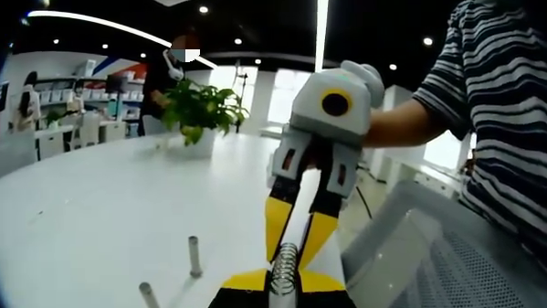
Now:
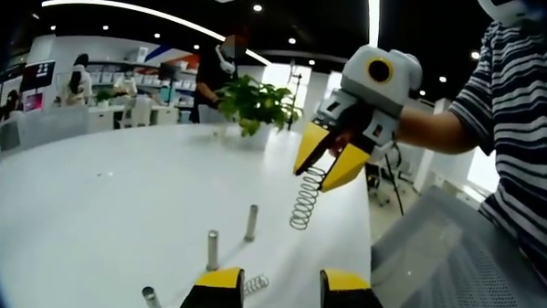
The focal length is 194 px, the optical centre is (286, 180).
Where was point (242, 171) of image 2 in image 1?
[187, 185]
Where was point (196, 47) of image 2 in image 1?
[143, 55]
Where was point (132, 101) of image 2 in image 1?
[80, 120]
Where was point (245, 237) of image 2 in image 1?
[191, 272]
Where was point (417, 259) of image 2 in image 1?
[396, 261]
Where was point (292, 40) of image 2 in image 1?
[238, 41]
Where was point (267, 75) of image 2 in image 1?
[213, 78]
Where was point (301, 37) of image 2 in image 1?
[248, 37]
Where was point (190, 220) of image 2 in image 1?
[131, 256]
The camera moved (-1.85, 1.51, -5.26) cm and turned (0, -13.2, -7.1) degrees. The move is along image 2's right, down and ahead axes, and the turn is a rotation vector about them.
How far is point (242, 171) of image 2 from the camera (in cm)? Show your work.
In image 1: (187, 185)
Lens distortion: too large to triangulate
Depth by eye: about 56.6 cm
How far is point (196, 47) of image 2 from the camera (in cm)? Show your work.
In image 1: (143, 55)
Lens distortion: too large to triangulate
Depth by eye: about 403.2 cm
